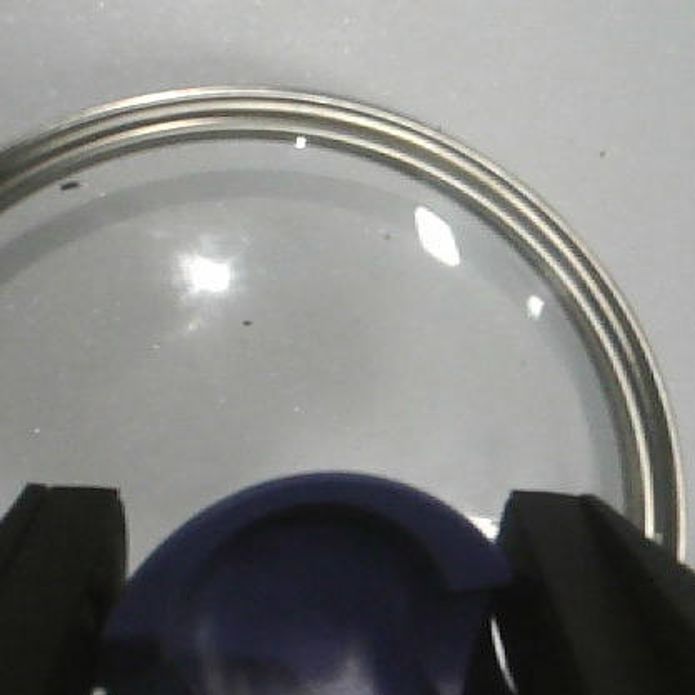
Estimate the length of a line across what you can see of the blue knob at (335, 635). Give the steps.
Physical size: about 4.7 cm
Endpoints: (105, 635), (489, 635)
Size in pixels = 489 - 105 = 384 px
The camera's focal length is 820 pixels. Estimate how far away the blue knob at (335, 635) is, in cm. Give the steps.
Distance from the camera = focal length * physical size / size in pixels = 820 * 4.7 / 384 = 10.0 cm
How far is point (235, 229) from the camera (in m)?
0.165
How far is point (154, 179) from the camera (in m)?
0.162
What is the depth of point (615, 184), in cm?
17.8
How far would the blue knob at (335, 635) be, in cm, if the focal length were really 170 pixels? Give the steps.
Distance from the camera = focal length * physical size / size in pixels = 170 * 4.7 / 384 = 2.1 cm
